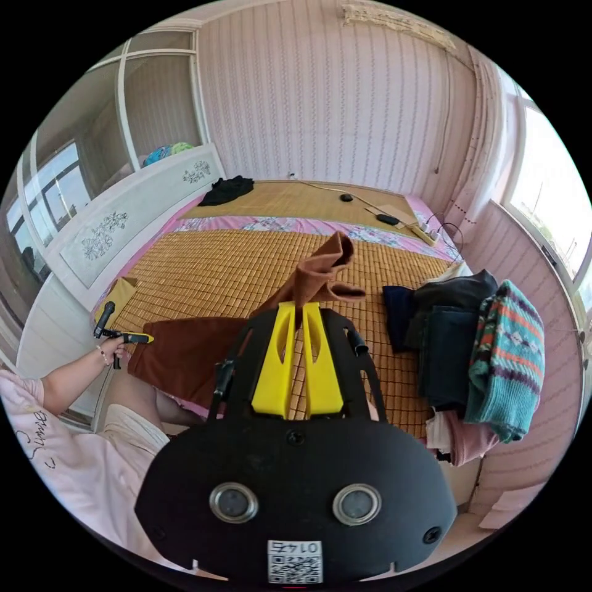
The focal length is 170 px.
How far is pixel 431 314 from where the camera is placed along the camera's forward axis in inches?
16.39

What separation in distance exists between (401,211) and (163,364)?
69.20 inches

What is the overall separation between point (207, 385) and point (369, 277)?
0.736 meters

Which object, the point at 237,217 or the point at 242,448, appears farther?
the point at 237,217

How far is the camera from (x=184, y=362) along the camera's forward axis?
491mm

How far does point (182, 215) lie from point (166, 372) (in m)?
1.429

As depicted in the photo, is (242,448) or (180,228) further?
(180,228)

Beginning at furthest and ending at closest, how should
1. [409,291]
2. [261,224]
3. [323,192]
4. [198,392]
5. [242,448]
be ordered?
[323,192]
[261,224]
[409,291]
[198,392]
[242,448]

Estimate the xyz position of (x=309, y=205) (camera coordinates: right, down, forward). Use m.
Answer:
(0.079, -0.715, 1.162)

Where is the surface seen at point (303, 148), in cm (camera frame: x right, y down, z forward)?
(5.3, -155.2, 134.2)

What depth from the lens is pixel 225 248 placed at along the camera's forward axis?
2.885 ft

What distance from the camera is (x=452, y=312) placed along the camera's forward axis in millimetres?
365

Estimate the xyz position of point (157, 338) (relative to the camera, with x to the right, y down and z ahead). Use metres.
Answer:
(-0.559, 0.143, 0.544)

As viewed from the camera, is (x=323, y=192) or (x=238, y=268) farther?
(x=323, y=192)

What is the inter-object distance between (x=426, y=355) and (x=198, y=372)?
0.678m

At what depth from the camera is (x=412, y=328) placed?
491 mm

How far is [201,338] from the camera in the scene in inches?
21.33

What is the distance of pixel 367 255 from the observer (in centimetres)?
80.0

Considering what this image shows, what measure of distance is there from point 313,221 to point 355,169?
105.6 cm

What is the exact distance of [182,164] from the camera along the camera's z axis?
112.1 centimetres

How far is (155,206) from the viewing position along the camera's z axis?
103.2cm

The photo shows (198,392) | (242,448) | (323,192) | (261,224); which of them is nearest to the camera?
(242,448)

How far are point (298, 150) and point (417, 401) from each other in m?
2.115
